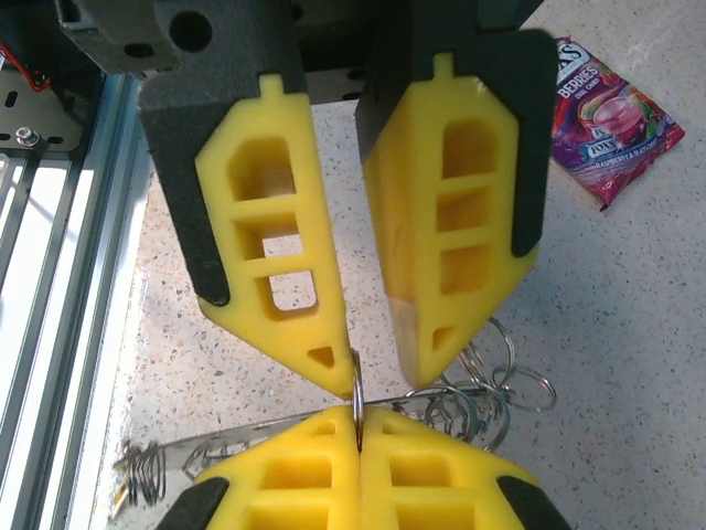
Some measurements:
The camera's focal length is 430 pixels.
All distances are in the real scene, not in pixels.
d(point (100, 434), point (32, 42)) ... 28 cm
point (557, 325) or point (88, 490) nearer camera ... point (88, 490)
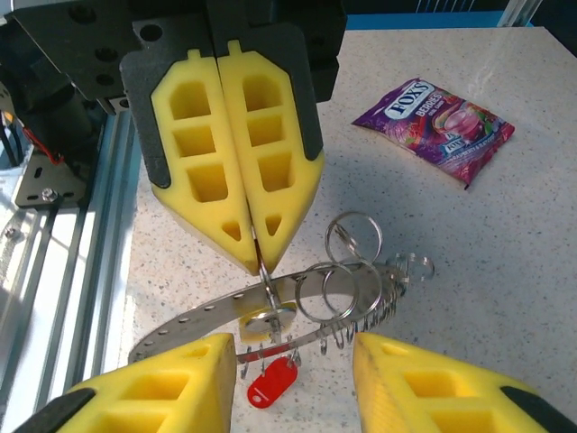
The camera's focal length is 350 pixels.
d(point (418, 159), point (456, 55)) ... 27 cm
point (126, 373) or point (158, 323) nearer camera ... point (126, 373)
